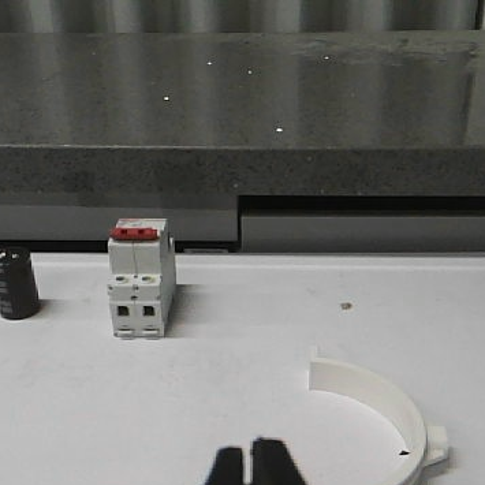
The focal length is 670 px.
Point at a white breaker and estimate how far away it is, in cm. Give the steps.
Pixel: (142, 286)
Endpoints: (142, 219), (142, 336)
Span in pixels = 336 − 219 = 117 px
Physical span ≈ 8.1 cm
Distance = focal length × physical span / span in pixels = 670 × 8.1 / 117 = 46.4 cm
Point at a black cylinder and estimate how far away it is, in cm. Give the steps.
Pixel: (11, 273)
Endpoints: (6, 247), (20, 318)
Span in pixels = √((20 − 6)² + (318 − 247)²) = 72 px
Physical span ≈ 5.2 cm
Distance = focal length × physical span / span in pixels = 670 × 5.2 / 72 = 48.4 cm
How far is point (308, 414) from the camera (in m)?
0.40
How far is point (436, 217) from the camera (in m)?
0.56
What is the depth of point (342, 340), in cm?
46.5
